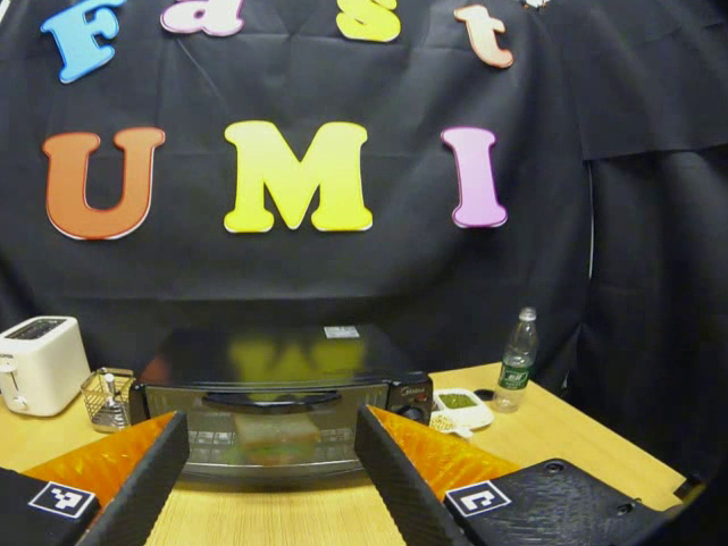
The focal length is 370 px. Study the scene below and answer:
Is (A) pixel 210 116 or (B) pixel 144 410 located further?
(A) pixel 210 116

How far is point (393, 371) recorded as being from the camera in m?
0.394

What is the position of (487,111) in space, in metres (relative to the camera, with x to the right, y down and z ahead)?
(0.362, -0.479, 0.860)

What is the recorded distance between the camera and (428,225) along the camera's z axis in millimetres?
856

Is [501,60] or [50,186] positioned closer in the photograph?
[50,186]

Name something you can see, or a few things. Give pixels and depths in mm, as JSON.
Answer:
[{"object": "oven", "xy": [282, 397], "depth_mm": 330}]

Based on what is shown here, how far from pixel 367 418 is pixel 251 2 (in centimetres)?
104.2

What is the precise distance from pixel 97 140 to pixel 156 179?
196 millimetres

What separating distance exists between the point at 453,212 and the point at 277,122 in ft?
1.587

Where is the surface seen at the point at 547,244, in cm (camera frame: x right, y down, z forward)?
(52.7, -8.2, 93.0)

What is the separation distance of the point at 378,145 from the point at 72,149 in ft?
2.399

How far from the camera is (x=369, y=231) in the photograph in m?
0.824

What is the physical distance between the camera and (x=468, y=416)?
551 millimetres

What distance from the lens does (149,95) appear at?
24.77 inches

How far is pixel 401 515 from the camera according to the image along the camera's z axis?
0.090 m

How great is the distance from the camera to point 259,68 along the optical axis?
70.3 cm

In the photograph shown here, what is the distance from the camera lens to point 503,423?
545 millimetres
